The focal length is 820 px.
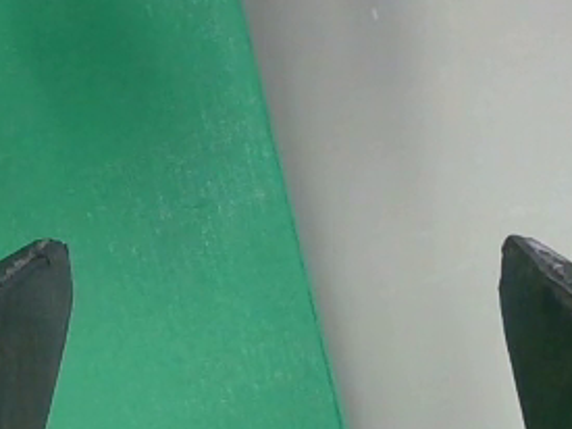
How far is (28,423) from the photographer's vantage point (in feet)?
0.422

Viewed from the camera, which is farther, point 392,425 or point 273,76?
point 392,425

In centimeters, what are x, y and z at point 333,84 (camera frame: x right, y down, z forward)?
(1.5, -4.2, 25.9)

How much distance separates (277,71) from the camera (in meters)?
0.256

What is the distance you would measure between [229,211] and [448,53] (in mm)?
86

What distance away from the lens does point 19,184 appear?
231 millimetres

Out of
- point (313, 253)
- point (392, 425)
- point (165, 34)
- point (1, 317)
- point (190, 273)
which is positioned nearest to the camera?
point (1, 317)

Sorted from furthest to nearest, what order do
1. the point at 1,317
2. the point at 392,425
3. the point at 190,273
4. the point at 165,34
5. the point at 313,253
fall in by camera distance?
the point at 392,425 > the point at 313,253 > the point at 190,273 > the point at 165,34 > the point at 1,317

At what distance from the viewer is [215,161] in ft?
0.807

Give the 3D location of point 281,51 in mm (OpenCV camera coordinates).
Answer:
(-1, -52, 254)

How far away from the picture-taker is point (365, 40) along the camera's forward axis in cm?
25.4

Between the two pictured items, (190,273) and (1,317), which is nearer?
(1,317)

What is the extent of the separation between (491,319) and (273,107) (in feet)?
0.361

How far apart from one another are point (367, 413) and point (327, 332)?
37 millimetres

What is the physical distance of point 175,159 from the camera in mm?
242

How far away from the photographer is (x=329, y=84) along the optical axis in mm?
259

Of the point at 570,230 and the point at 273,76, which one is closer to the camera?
the point at 273,76

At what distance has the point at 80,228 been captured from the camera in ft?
0.790

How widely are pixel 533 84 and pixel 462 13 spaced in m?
0.034

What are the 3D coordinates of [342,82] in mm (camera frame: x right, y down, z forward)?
(18, -43, 259)

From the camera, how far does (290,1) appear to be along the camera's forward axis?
24.8 cm

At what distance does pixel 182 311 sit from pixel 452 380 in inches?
4.18

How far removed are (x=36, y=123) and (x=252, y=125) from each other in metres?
0.063
